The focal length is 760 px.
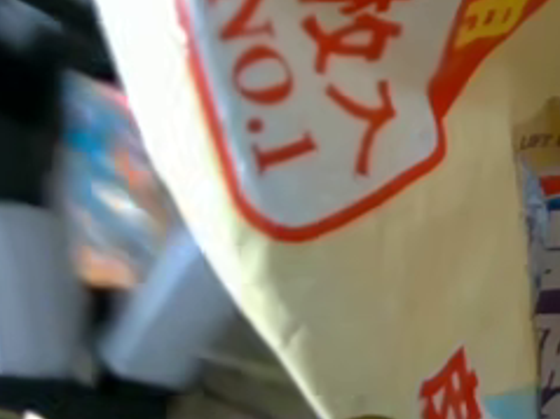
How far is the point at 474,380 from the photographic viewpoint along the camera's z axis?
2.64 inches

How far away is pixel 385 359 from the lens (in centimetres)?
6.3

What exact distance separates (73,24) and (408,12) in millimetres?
189

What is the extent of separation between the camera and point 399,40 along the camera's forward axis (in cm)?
6.3

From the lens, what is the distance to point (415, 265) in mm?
65

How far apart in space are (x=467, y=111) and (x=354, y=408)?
0.029m

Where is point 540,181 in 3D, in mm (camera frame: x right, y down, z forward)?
(34, -4, 95)

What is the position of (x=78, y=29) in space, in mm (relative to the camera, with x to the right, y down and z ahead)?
(-56, -52, 237)

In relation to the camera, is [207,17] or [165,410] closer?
[207,17]

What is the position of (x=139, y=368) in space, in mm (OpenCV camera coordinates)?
(-88, 104, 530)

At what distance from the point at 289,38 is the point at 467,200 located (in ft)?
0.075

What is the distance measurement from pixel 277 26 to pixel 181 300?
437mm

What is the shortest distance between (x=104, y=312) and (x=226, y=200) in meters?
0.471

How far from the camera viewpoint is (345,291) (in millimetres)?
62

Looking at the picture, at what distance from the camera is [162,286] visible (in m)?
0.480

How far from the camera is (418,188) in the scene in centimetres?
6.6

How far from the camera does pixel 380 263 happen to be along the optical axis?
0.208ft

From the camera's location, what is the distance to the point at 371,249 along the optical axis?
0.063 m

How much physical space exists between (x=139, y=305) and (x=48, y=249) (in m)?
0.067

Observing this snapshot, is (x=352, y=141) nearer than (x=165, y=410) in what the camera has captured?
Yes

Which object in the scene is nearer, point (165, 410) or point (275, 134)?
point (275, 134)
